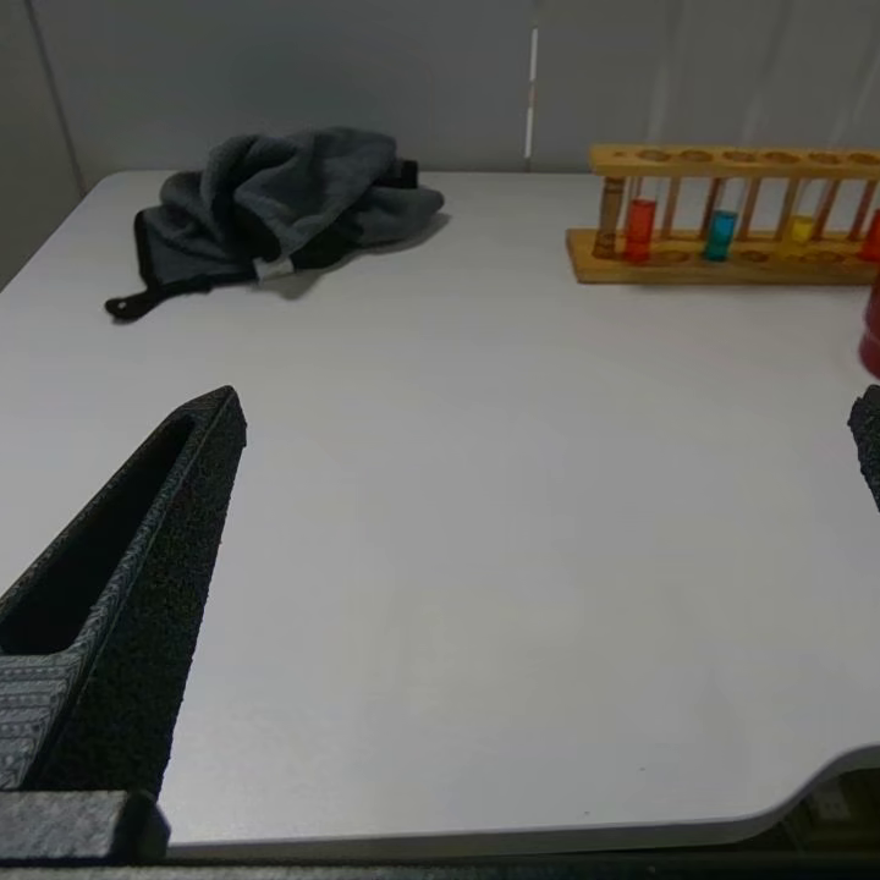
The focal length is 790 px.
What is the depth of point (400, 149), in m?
0.718
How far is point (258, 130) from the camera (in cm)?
70.6
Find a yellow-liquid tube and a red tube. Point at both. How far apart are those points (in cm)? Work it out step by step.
Yellow-liquid tube: pixel (801, 229), depth: about 56.5 cm
Red tube: pixel (639, 229), depth: about 54.1 cm
Offset across the image: about 12.1 cm
Depth offset = 56.5 - 54.1 = 2.4 cm
Total distance = sqrt(offset across the image^2 + depth offset^2) = sqrt(12.1^2 + 2.4^2) = 12.3 cm
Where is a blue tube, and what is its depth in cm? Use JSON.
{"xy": [720, 232], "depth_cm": 54.6}
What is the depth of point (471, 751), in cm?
28.3
